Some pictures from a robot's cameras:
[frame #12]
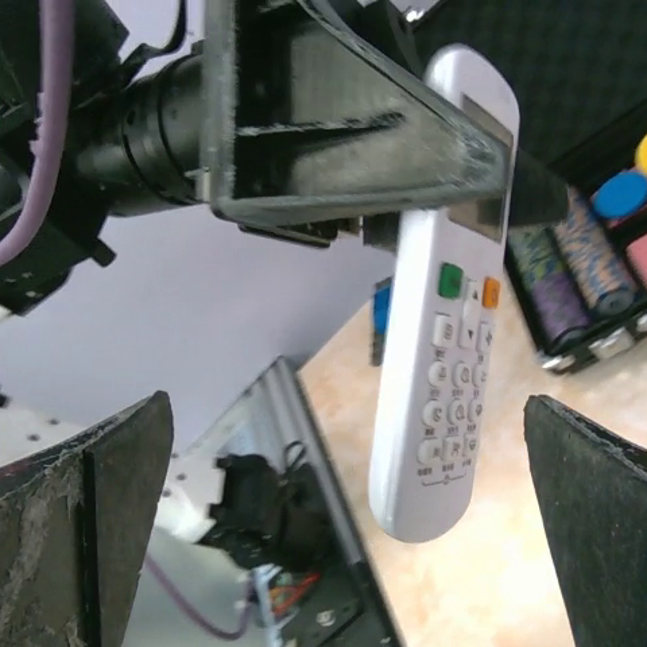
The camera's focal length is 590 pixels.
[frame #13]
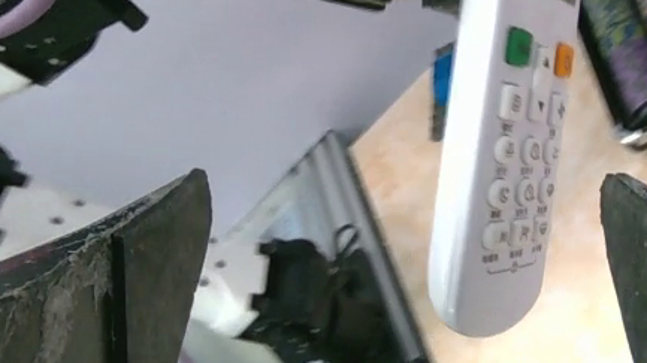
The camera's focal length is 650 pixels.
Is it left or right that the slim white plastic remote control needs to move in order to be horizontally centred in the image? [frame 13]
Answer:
left
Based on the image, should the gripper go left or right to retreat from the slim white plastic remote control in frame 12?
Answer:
left
